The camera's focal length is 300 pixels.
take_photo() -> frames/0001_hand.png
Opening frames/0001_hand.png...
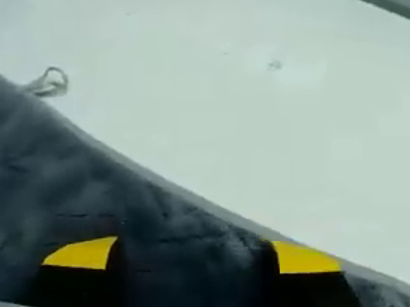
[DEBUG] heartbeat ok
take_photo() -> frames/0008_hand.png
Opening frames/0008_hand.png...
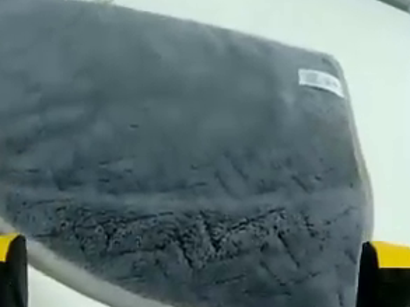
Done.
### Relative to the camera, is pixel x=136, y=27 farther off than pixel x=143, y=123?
Yep

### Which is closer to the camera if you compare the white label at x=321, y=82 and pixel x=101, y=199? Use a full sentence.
The white label at x=321, y=82 and pixel x=101, y=199 differ in depth, and the closer of them is pixel x=101, y=199.

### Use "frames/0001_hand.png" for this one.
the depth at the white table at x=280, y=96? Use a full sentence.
Relative to the camera, the white table at x=280, y=96 sits at a depth of 23.2 centimetres.

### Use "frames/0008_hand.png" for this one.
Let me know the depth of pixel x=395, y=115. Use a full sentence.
Pixel x=395, y=115 has a depth from the camera of 27.3 centimetres.

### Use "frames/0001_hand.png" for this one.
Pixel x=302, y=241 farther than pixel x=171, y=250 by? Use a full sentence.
Relative to the camera, pixel x=302, y=241 is deeper than pixel x=171, y=250 by 2.0 centimetres.

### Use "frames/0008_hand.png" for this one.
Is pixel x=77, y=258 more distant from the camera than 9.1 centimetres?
Yep

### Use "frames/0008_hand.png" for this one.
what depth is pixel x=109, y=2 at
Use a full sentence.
From where the picture was taken, pixel x=109, y=2 is about 39.6 centimetres away.

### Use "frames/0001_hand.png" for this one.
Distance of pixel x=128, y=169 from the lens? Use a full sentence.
From the lens, pixel x=128, y=169 is about 15.6 centimetres away.

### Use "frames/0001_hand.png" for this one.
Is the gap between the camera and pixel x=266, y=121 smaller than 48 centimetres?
Yep

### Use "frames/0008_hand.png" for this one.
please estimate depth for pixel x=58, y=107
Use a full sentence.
Pixel x=58, y=107 is at a depth of 20.4 centimetres.

